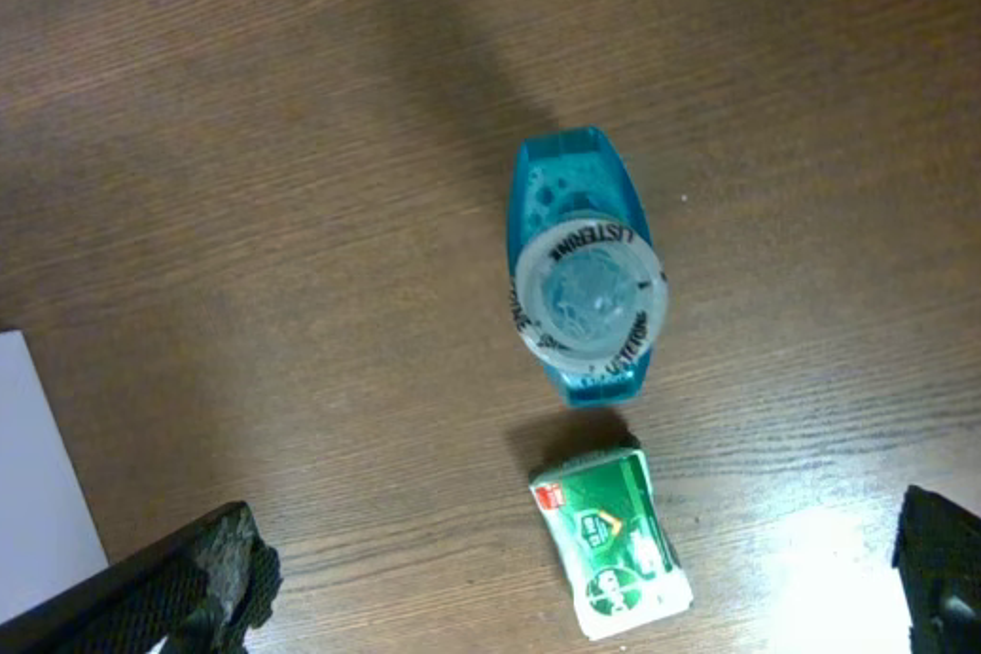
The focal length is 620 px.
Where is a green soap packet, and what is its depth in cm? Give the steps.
Location: (627, 579)
Edge pixels: (560, 559), (657, 525)
Size in the image = sqrt((657 - 560)^2 + (559 - 525)^2) = 103 px
Real size: about 4.8 cm
Distance = focal length * real size / size in the image = 620 * 4.8 / 103 = 28.9 cm
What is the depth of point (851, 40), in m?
0.272
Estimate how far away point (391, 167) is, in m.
0.288
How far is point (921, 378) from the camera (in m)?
0.299
